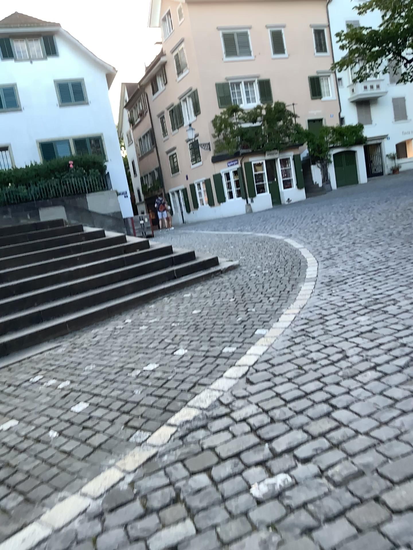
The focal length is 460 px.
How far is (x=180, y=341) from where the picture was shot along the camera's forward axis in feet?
13.9

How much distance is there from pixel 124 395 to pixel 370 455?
1.75m

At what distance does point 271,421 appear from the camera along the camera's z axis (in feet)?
8.27

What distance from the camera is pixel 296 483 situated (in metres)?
1.96

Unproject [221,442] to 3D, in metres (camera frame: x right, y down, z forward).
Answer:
(0.08, 0.91, 2.41)

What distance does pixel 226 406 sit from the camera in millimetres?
2812

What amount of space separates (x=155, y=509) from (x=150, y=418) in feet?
2.76

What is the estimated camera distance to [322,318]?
4113mm

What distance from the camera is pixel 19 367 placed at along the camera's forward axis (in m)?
4.18

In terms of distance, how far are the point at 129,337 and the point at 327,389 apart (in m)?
2.41

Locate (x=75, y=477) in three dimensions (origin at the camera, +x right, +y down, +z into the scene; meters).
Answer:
(-0.66, 1.06, 2.34)

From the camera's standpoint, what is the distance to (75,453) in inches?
101

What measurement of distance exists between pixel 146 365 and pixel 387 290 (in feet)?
8.12

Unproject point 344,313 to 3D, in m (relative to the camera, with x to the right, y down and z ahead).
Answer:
(1.24, 0.40, 4.10)

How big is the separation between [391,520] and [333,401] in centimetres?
94

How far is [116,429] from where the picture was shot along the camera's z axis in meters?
2.75

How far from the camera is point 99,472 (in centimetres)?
235
